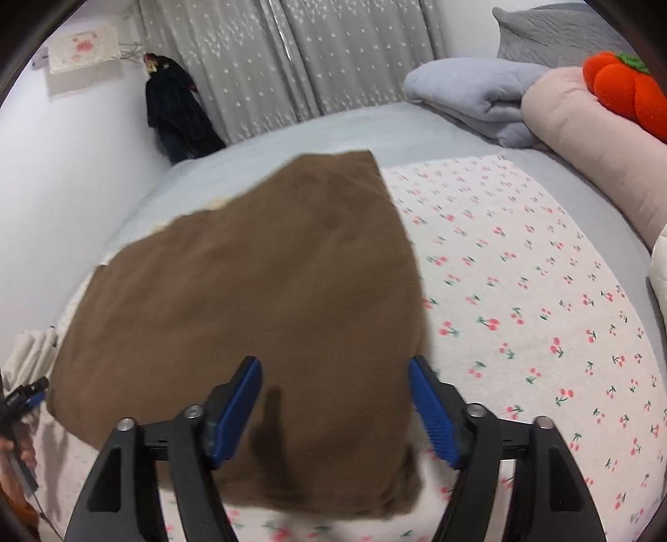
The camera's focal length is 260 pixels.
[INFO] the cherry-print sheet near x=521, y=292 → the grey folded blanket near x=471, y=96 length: 57.0 cm
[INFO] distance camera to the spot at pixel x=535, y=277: 18.1 cm
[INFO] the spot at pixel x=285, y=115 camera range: 181.9 cm
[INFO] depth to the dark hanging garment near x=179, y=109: 139.8 cm
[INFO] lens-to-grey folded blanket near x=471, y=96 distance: 42.8 cm
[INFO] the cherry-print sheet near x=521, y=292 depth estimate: 17.6 cm
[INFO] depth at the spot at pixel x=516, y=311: 16.6 cm
